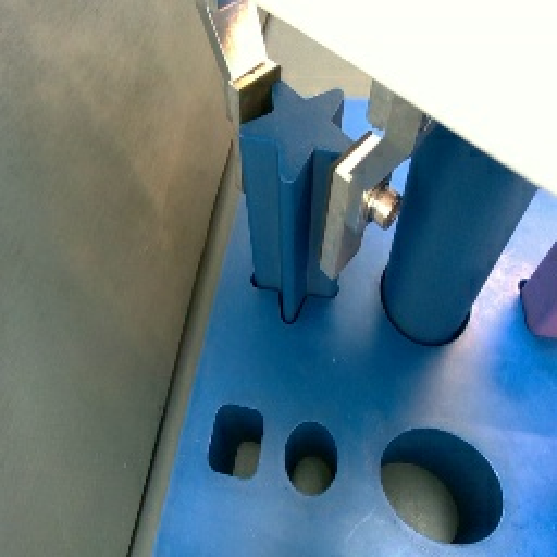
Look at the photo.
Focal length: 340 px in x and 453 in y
1. Find the distance between the point at column 146, row 42 and the camera. I need it in centimeters. Digits only.
25.8
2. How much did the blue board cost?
I can't tell what the board cost from a photo.
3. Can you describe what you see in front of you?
Metal gripper fingers are around a blue star-shaped peg standing in a blue board, with a blue cylinder, part of a purple block and some empty holes nearby.
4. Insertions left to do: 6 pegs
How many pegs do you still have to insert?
6 pegs
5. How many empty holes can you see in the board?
Three empty holes
6. Depth check: which is nearer the camera, the blue board at pixel column 229, row 360 or the spot at pixel column 109, row 240?
blue board
